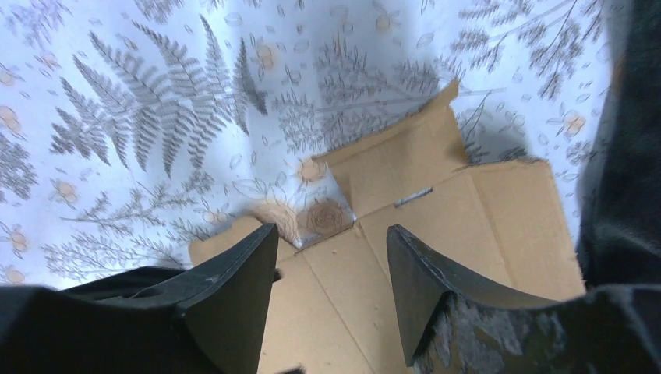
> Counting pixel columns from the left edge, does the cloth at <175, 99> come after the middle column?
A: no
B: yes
A
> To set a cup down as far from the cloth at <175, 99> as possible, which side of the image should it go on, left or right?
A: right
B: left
A
